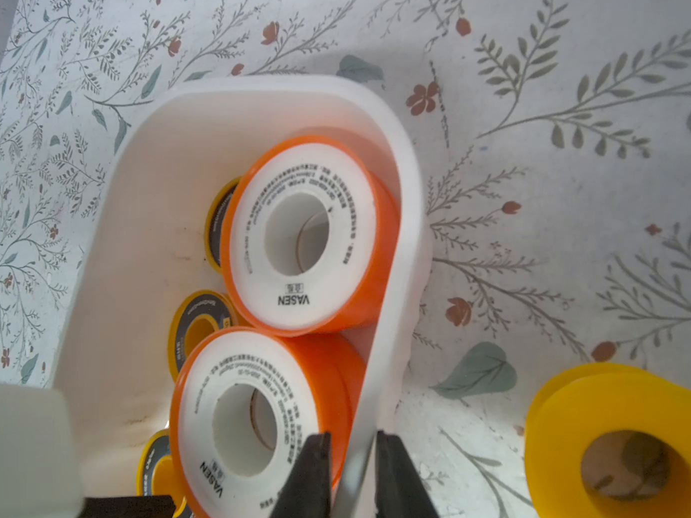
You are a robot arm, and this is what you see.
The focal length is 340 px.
1. Left/right offset of the yellow spool at (655, 469) with respect to the end effector? Give it in centimetres.
To line the gripper up with the yellow spool at (655, 469), it needs to move 10.1 cm right.
2. State the up/down offset of the yellow spool at (655, 469) from the gripper's pointing line in the gripper frame. Give it in centimetres.
In the gripper's frame, the yellow spool at (655, 469) sits relative to its pointing line, up or down, at 2.0 cm down.
3. From the fingertips, how far forward (along the gripper axis) is the yellow spool at (655, 469)? Give it in centimetres.
Depth-wise, along the approach, the yellow spool at (655, 469) lies in front of the fingers by 1.0 cm.
